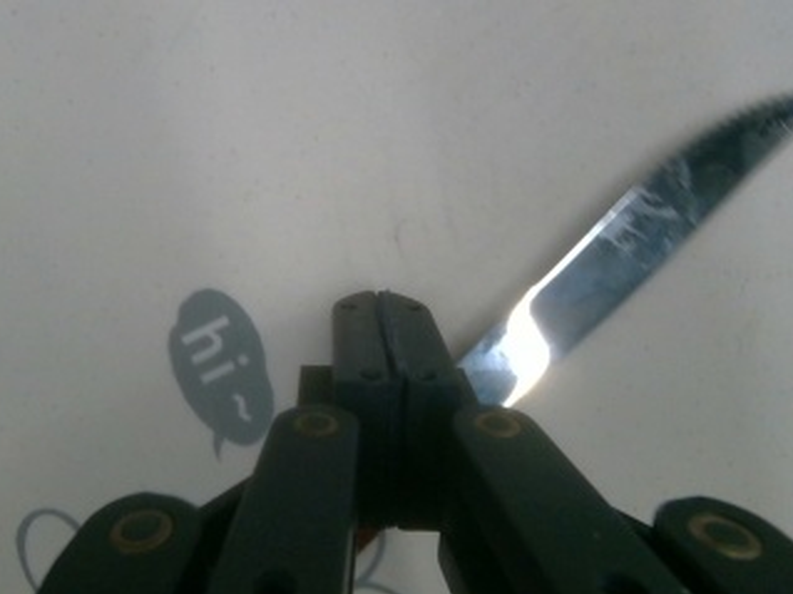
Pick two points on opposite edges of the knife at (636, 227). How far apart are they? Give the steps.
Actual size ~ 1.5 cm
Endpoints: (615, 205), (665, 257)
Size in the image = sqrt((665 - 615)**2 + (257 - 205)**2) = 72 px
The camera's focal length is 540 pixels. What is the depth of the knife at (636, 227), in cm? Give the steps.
Depth = focal length * actual size / size in the image = 540 * 1.5 / 72 = 11.2 cm
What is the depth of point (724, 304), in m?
0.113
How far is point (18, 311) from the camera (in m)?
0.107
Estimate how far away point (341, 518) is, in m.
0.054
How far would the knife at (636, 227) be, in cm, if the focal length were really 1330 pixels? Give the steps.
Depth = focal length * actual size / size in the image = 1330 * 1.5 / 72 = 27.7 cm
